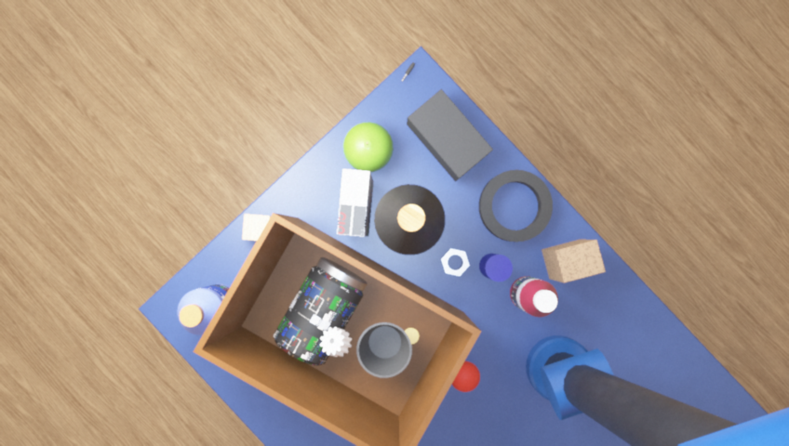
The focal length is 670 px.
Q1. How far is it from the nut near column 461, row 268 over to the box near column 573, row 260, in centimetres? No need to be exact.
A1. 17

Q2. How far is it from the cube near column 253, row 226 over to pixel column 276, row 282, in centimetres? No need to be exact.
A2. 10

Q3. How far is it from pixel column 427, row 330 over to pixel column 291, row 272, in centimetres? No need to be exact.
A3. 23

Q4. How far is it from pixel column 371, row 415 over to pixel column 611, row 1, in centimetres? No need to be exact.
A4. 124

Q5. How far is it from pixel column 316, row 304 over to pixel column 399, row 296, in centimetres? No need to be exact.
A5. 15

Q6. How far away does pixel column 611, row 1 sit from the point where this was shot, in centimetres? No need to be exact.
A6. 168

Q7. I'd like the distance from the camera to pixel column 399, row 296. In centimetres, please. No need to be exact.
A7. 105

